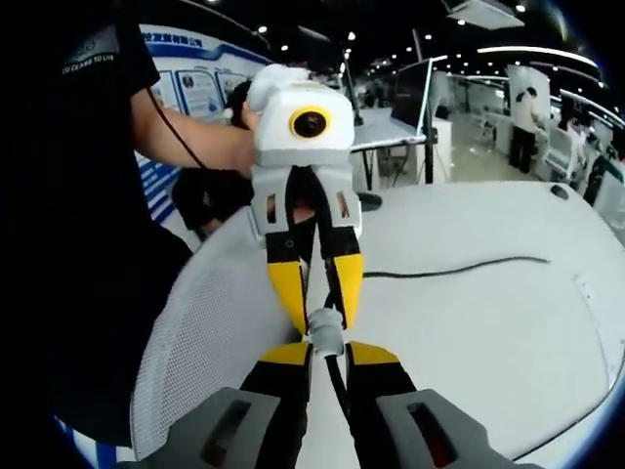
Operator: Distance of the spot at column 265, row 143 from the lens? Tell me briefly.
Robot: Looks like 12.7 centimeters.
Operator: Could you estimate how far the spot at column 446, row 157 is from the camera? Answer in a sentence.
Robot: The spot at column 446, row 157 sits about 166.0 centimeters away.
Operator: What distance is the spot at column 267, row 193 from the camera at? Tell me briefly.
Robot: 14.7 centimeters from the camera.
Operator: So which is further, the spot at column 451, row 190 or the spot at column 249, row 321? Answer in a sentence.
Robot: The more distant is the spot at column 451, row 190.
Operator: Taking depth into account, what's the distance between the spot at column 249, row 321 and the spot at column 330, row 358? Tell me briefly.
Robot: roughly 20.6 centimeters
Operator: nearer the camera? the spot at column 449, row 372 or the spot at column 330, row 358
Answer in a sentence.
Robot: Pretty sure it's the spot at column 330, row 358.
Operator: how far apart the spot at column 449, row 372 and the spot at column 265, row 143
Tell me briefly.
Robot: About 31.8 centimeters apart.
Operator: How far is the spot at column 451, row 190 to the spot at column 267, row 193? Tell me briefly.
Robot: Roughly 57.2 centimeters.
